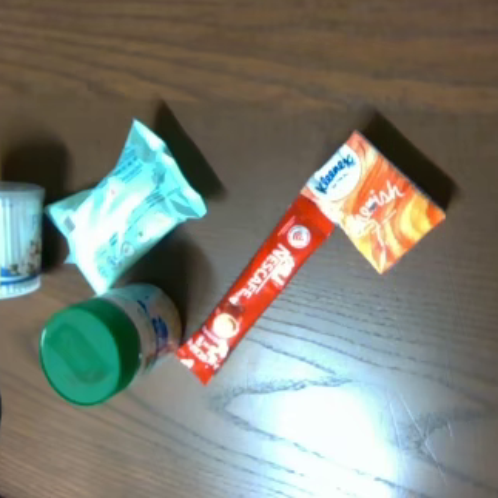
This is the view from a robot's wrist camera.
Question: Toward the green-lidded bottle, does the pale green wipes pouch need to move up or down in the image?
Answer: down

Question: State whether the gripper appears to the left or right of the pale green wipes pouch in the photo.
Answer: right

Question: In the camera image, which side of the green-lidded bottle is the hand on: right or left?
Answer: right

